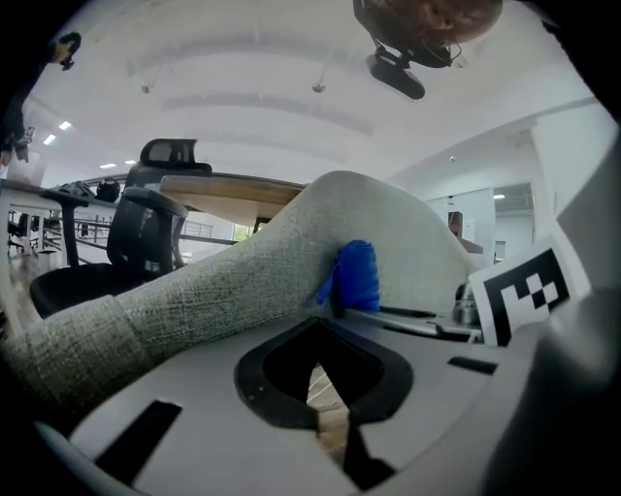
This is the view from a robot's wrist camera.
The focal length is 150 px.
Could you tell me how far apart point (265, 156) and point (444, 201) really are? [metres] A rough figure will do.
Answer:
5.41 metres
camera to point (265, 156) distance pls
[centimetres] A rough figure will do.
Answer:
426 centimetres
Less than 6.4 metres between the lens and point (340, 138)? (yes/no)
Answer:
Yes
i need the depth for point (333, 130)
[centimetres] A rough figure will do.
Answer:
311 centimetres
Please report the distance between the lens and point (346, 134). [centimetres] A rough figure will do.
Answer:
317 centimetres
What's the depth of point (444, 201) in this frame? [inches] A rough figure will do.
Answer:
113 inches
